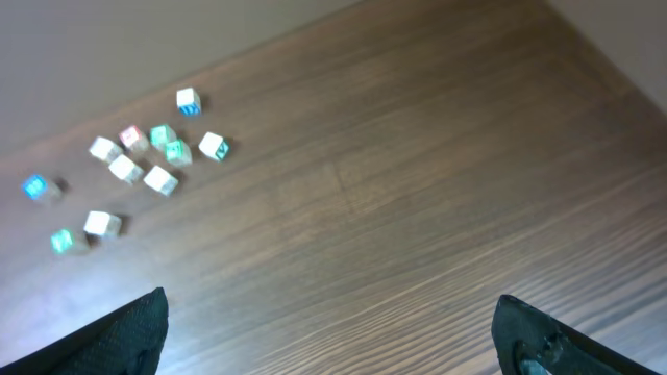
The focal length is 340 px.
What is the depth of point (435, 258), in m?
0.46
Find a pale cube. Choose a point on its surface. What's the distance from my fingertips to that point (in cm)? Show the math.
Where the fingertips would meet: pixel (329, 310), depth ≈ 9.5 cm
Pale cube: pixel (105, 150), depth ≈ 55.0 cm
Ahead = object depth - fingertip depth = 55.0 - 9.5 = 45.5 cm
Right of the fingertips ≈ -36.8 cm
Down from the fingertips ≈ -9.4 cm
Distance = sqrt(ahead^2 + right^2 + down^2) = sqrt(45.5^2 + (-36.8)^2 + (-9.4)^2) = 59.3 cm
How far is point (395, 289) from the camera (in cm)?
45.2
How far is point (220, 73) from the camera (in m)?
0.62
